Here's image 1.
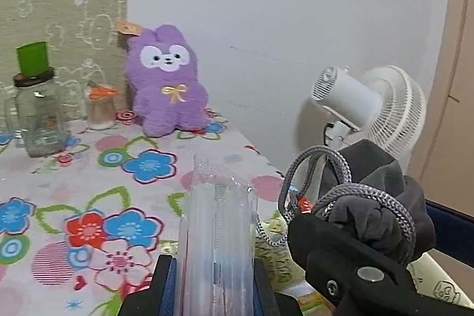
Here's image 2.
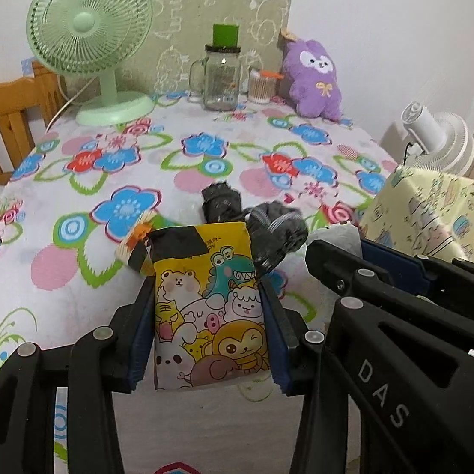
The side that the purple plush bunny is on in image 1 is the left.
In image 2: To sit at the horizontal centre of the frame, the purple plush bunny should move left.
